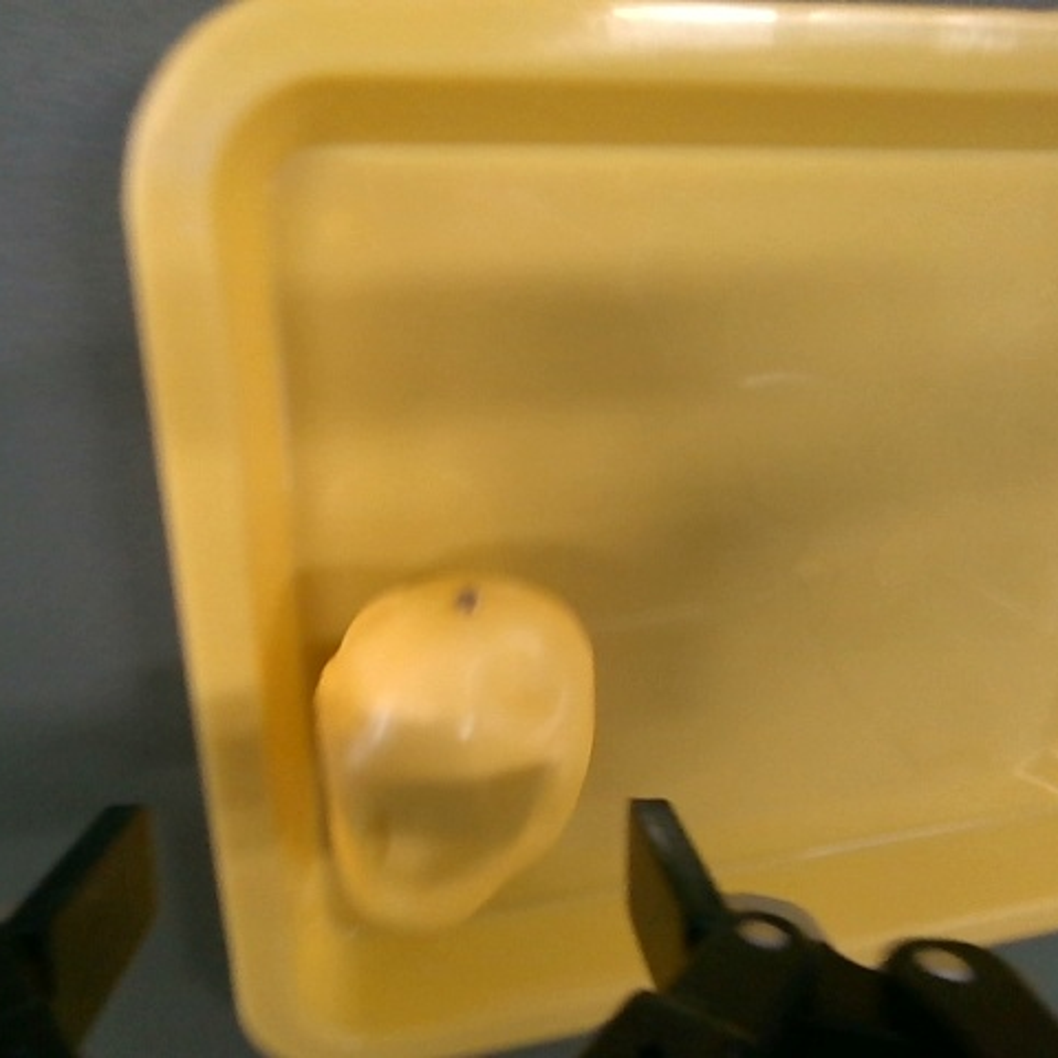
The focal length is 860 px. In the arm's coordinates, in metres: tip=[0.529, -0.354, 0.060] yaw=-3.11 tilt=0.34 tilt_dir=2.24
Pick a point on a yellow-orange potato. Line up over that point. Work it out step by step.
Yellow-orange potato: at (450, 739)
Where the gripper would land: (368, 758)
Error right in the image ≈ 0.019 m
Error up in the image ≈ 0.003 m
Image right, in the arm's axes = (cos(yaw), sin(yaw)) = (cos(-3.11), sin(-3.11)) = (-1.000, -0.032)
Image up, in the arm's axes = (-sin(yaw), cos(yaw)) = (0.032, -1.000)
Move = error right × image right + error up × image up = 0.019 × (-1.000, -0.032) + 0.003 × (0.032, -1.000) = (-0.019, -0.004) m
New position = tip + move = (0.529, -0.354) + (-0.019, -0.004) = (0.510, -0.358) m
Distance to move = √((-0.019)² + (-0.004)²) = 0.019 m
Lined up already (within 0.02 m)? 0.019 < 0.02, so yes
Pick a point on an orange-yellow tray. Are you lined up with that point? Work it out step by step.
Orange-yellow tray: at (792, 397)
Where the gripper would land: (368, 758)
Error right in the image ≈ 0.116 m
Error up in the image ≈ 0.071 m
Image right, in the arm's axes = (cos(yaw), sin(yaw)) = (cos(-3.11), sin(-3.11)) = (-1.000, -0.032)
Image up, in the arm's axes = (-sin(yaw), cos(yaw)) = (0.032, -1.000)
Move = error right × image right + error up × image up = 0.116 × (-1.000, -0.032) + 0.071 × (0.032, -1.000) = (-0.114, -0.075) m
New position = tip + move = (0.529, -0.354) + (-0.114, -0.075) = (0.415, -0.429) m
Distance to move = √((-0.114)² + (-0.075)²) = 0.136 m
Lined up (within 0.02 m)? 0.136 ≥ 0.02, so no
